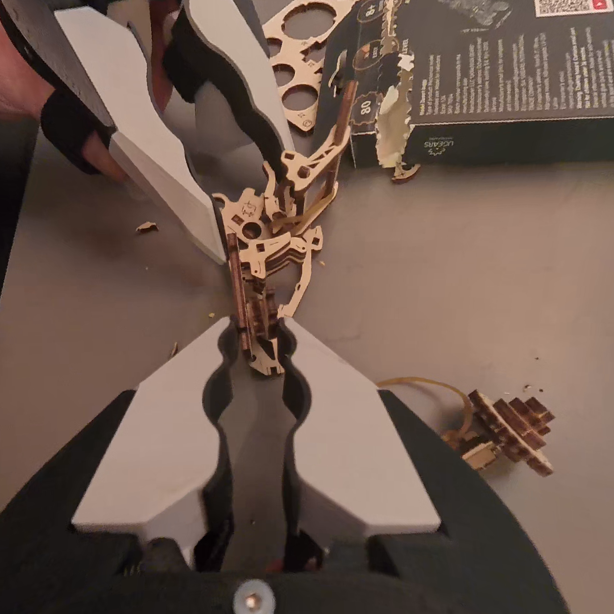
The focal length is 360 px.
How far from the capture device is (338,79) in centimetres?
21.6

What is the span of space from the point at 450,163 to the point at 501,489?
153 mm

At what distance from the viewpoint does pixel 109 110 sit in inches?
5.33

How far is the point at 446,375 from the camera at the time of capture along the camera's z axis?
0.531 feet

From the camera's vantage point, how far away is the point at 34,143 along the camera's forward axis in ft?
0.807

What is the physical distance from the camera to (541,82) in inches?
7.46

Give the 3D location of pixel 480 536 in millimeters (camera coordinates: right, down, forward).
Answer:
(29, 40, 62)

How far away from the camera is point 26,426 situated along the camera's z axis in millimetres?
157

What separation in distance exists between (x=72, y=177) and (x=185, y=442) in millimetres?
228

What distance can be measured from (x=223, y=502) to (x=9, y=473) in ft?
0.508

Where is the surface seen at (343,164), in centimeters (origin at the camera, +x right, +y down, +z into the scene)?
(1.7, -7.5, 21.4)

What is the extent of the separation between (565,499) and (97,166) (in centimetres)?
24.2

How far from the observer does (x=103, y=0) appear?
14.3cm

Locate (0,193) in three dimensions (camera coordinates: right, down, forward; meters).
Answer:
(-0.207, -0.075, 0.227)

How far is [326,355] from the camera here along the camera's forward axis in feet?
0.356

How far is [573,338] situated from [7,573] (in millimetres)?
198

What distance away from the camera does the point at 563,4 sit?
0.682 ft

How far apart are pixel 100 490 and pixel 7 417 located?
0.155 metres
